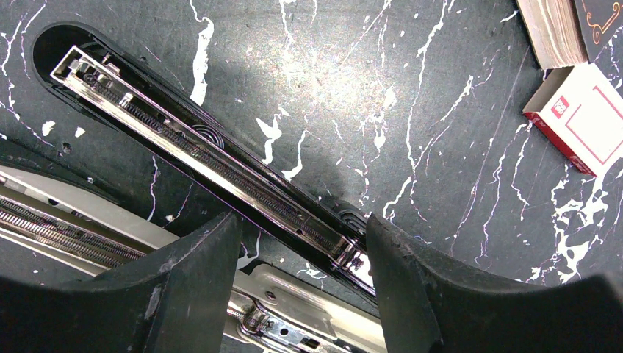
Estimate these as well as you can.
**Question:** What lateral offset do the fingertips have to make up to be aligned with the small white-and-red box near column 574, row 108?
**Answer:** About 0.150 meters to the right, I think.

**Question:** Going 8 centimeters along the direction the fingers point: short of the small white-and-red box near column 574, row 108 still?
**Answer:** No

